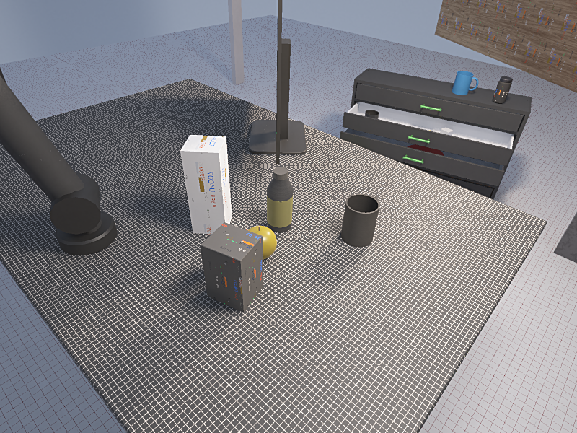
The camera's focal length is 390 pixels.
Which is at less depth: the mug at pixel <360, 222> or the box at pixel <233, 265>? Reply in plain English.
Should be the box.

How far is the bottle at pixel <279, 201> from me, looking through this camera, in cm? Reply in plain English.
Estimated at 80 centimetres.

Where along the depth axis is the spot at <115, 316>, counting from the camera, in cm? Reply in plain English.
Somewhere near 66 centimetres.

What's the distance to the spot at <94, 146> from the camera position, in cm? Reply in plain English.
It's roughly 113 centimetres from the lens.

How far from the camera would you say the spot at <304, 143> is, in cm? Reply in plain English.
The depth is 116 centimetres.

How far into the scene is the spot at <43, 285>, counting from the camera, in cm? Reply in plain English.
The depth is 71 centimetres.

